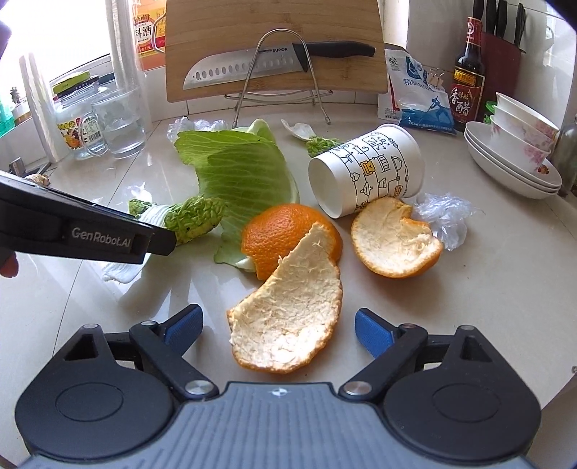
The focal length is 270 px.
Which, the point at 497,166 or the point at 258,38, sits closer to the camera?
the point at 497,166

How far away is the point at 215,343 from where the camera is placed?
0.495ft

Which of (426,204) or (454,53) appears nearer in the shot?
(426,204)

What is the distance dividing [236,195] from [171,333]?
145 millimetres

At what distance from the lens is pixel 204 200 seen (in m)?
0.194

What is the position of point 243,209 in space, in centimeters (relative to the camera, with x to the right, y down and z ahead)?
(-2.8, -3.1, 21.7)

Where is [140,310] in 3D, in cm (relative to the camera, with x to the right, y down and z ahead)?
(-9.6, 4.4, 16.6)

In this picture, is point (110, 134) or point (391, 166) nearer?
point (391, 166)

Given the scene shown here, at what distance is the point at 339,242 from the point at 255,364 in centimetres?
11.0

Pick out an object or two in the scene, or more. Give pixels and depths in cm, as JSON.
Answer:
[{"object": "small leaf scrap", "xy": [319, 143], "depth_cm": 28.0}, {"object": "tipped paper cup", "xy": [364, 170], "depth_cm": 18.8}, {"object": "vinegar bottle", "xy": [467, 76], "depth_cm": 32.5}, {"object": "salt bag", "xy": [418, 94], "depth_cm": 35.9}, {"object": "orange peel", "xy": [289, 318], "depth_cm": 14.9}, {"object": "large cabbage leaf", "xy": [238, 170], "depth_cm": 21.4}]

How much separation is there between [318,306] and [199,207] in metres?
0.110

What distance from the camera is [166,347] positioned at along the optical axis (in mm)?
73

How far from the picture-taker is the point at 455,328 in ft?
0.483

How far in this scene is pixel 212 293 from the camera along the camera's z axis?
0.176m

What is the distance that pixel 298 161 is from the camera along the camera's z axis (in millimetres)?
295

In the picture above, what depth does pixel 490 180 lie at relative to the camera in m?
0.280

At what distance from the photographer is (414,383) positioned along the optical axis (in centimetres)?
5.3

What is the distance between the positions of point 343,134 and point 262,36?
199mm
